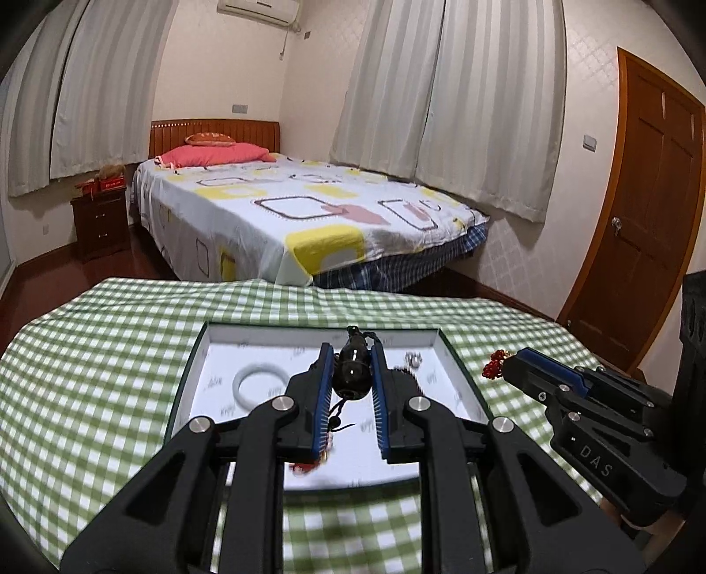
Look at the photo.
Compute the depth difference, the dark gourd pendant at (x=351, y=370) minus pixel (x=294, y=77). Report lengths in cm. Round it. About -203 cm
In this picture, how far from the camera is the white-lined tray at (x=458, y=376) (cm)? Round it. About 32 cm
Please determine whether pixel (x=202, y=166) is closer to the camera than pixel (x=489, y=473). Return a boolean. False
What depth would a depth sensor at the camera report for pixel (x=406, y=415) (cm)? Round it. About 7 cm
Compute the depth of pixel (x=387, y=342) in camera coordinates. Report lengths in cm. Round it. About 38 cm
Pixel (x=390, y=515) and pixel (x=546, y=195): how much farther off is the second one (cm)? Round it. About 105 cm
